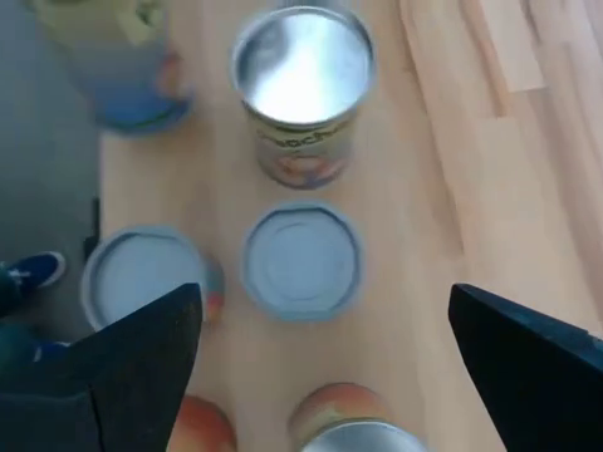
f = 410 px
- Estimate, in the real 3D scene, the distance from the spot at (x=9, y=227) to the grey-lidded can at (x=300, y=261). Answer in m.
- 1.441 m.
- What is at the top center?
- It is a metal can with a shiny silver top and a printed label.
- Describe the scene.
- A camera looks down at a light wooden surface holding several cans and grey-lidded containers, along with a round reddish-orange object. Two dark gripper fingers reach in from the left and right. A grey floor and part of a shoe are visible at the left.
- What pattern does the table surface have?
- Wood grain in joined strips
- Find the distance between the grey-lidded can at (x=300, y=261) and the camera. Answer in m.
- 0.211 m.
- Determine the distance from the spot at (x=567, y=273) to the spot at (x=64, y=106). Answer in m.
- 1.530 m.
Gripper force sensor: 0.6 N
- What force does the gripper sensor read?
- The gripper force sensor reads 0.6 N.
